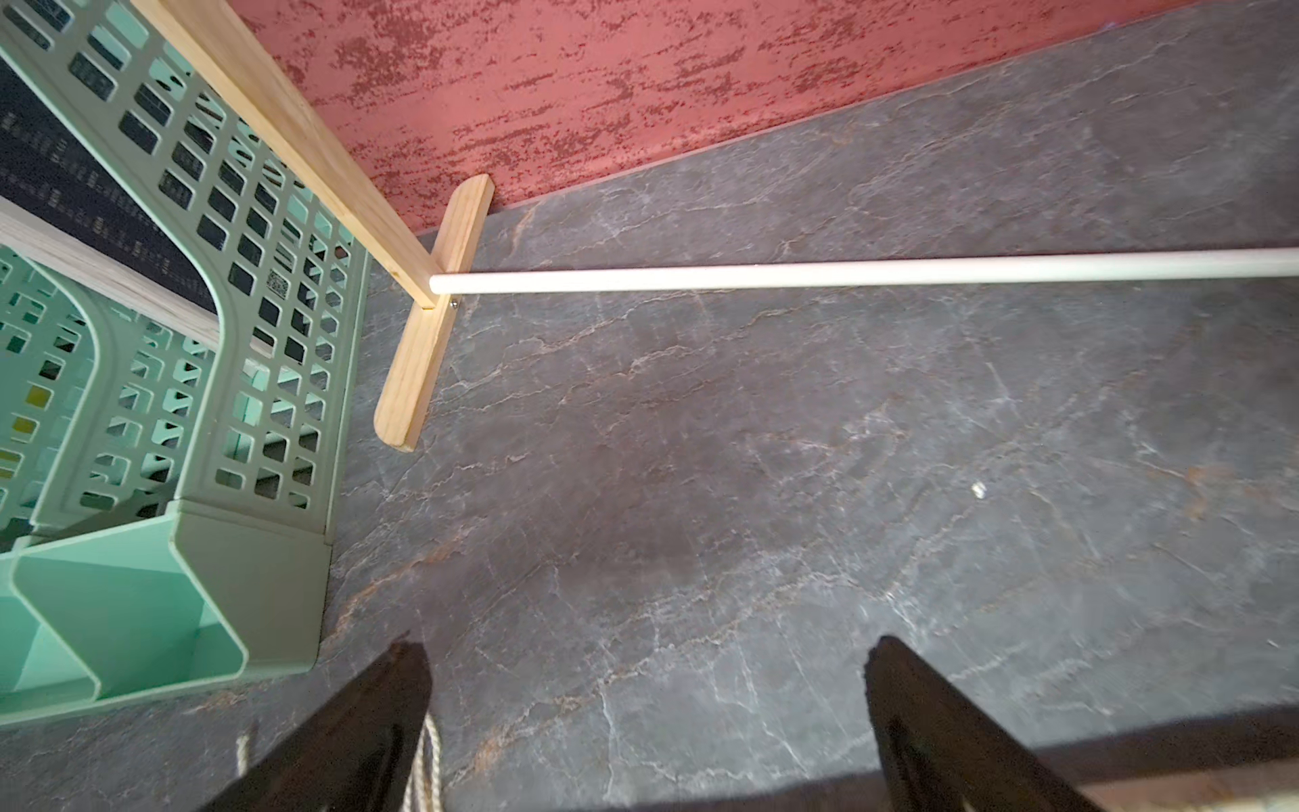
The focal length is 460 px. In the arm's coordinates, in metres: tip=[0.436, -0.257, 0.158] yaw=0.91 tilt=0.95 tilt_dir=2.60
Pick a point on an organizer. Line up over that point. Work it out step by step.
Organizer: at (155, 570)
Where the gripper would land: (694, 653)
Error right in the picture ≈ -0.301 m
Error up in the picture ≈ 0.041 m
Picture right, in the arm's axes = (cos(yaw), sin(yaw)) = (cos(0.91), sin(0.91)) = (0.614, 0.790)
Picture up, in the arm's axes = (-sin(yaw), cos(yaw)) = (-0.790, 0.614)
Move = error right · picture right + error up · picture up = -0.301 · (0.614, 0.790) + 0.041 · (-0.790, 0.614) = (-0.217, -0.213) m
Target = tip + move = (0.436, -0.257) + (-0.217, -0.213) = (0.219, -0.470) m
Length of the move = √((-0.217)² + (-0.213)²) = 0.304 m
Lined up before moving (within 0.02 m)? 0.304 ≥ 0.02, so no
